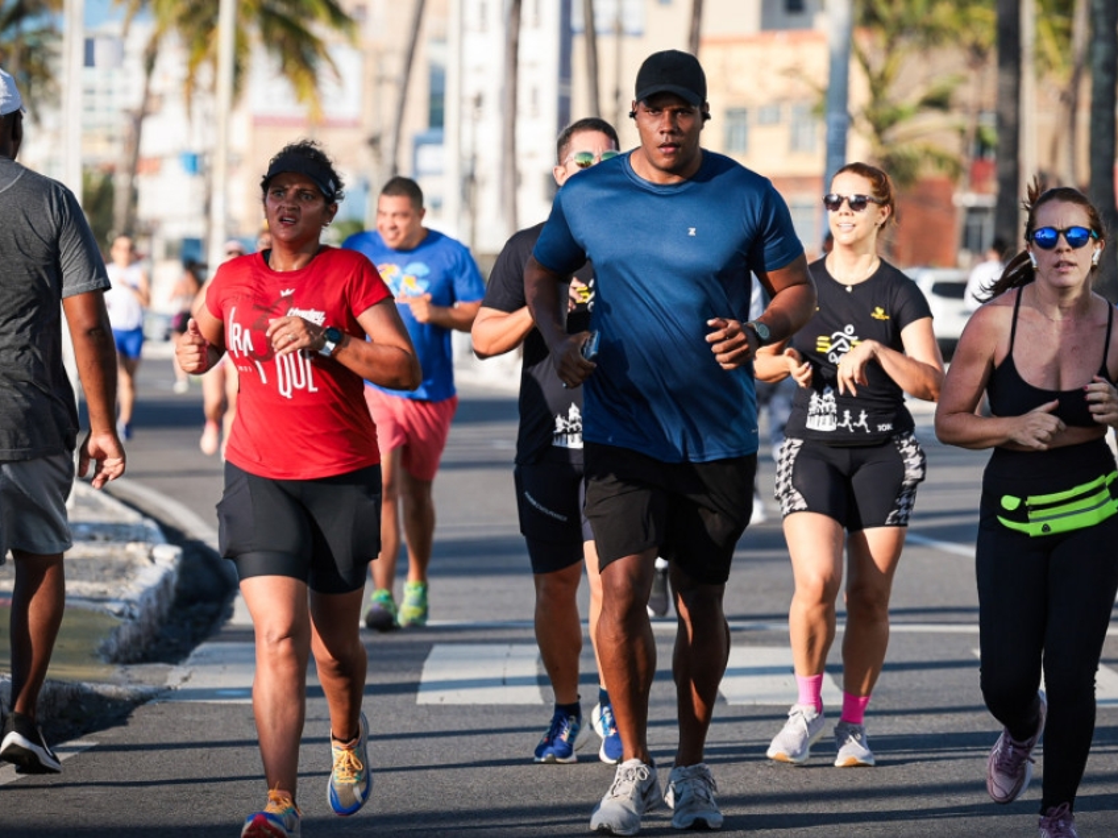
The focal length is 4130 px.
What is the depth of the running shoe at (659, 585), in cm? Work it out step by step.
Edges: (665, 559), (655, 619)
Physical span parallel to the image plane ≈ 26.2 cm
Span in the image = √((665 - 655)² + (619 - 559)²) = 61 px
Depth = focal length · physical span / span in the image = 4130 · 26.2 / 61 = 1773.9 cm
